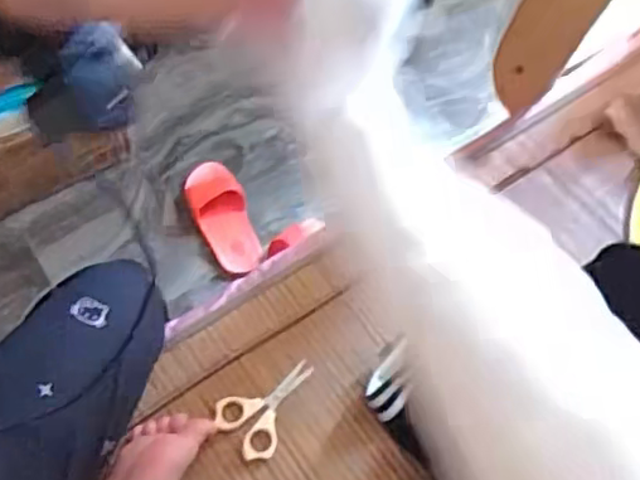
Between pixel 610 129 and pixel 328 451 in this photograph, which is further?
pixel 610 129

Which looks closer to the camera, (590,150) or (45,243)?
(590,150)

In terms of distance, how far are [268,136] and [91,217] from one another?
0.361m

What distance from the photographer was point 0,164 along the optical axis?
3.719 feet

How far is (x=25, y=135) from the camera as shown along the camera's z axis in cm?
112.0

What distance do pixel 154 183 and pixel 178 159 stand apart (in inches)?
2.69

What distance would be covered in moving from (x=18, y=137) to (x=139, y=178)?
24.5 cm

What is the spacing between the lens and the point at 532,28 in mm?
931

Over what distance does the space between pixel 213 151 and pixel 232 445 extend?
30.35 inches

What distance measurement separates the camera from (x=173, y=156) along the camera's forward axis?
1.380 m

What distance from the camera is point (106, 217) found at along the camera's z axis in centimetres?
126.8

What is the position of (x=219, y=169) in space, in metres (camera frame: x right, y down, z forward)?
(-0.183, -0.128, 1.296)

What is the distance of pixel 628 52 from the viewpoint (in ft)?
3.351

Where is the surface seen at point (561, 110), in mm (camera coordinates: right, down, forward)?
(291, -160, 932)

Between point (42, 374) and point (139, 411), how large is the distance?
124 millimetres

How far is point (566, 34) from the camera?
91.8cm

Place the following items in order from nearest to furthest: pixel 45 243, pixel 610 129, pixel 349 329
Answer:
pixel 349 329
pixel 610 129
pixel 45 243

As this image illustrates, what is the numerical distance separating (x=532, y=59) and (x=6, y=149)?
796 mm

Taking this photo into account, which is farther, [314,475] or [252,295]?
[252,295]

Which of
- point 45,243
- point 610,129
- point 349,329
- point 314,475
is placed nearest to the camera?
point 314,475

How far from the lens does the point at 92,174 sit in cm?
128.3

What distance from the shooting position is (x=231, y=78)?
4.620ft

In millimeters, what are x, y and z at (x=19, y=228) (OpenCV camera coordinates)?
(-534, -20, 1229)
